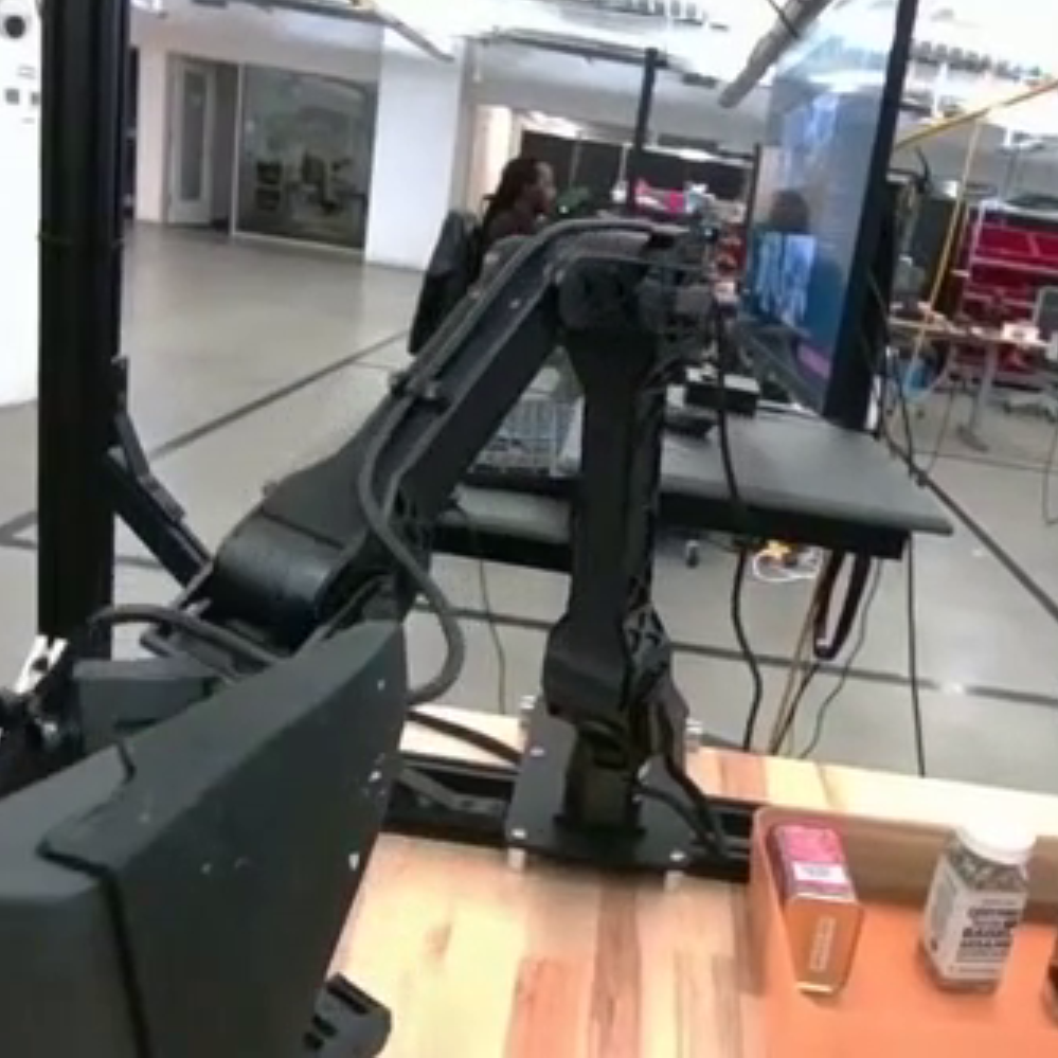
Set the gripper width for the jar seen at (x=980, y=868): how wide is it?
That'd be about 0.055 m.

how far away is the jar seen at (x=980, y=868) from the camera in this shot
It's roughly 0.614 m from the lens.

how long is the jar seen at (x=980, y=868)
Looks like 0.109 m.

